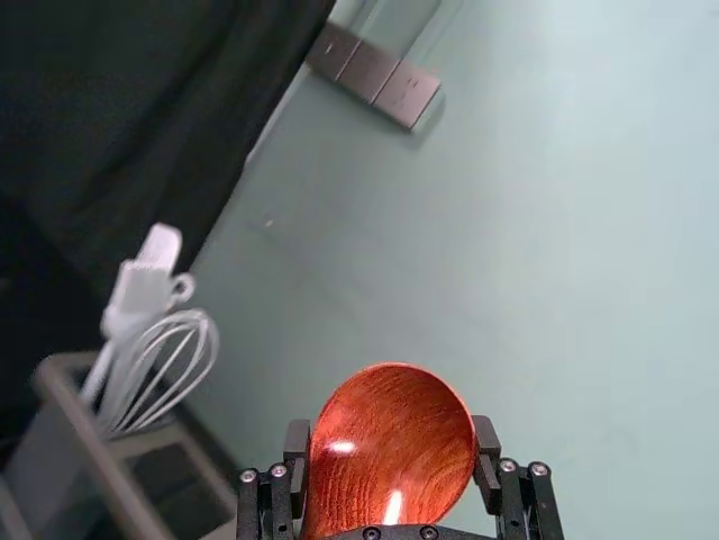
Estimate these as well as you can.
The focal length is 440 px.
What is the depth value of the spot at (129,375)?
(A) 0.52 m
(B) 0.27 m
Answer: (B)
is the spot at (472,299) behind the spot at (260,428) depth-wise
(A) Yes
(B) No
Answer: (B)
farther from camera: the spot at (643,313) or the spot at (157,113)?
(A) the spot at (643,313)
(B) the spot at (157,113)
Answer: (B)
What is the depth separation between the spot at (616,318) and the spot at (421,182), the farther of the two?
(A) 0.08 m
(B) 0.12 m
Answer: (B)
The spot at (643,313) and the spot at (616,318): distance?
(A) 0.04 m
(B) 0.07 m
Answer: (A)
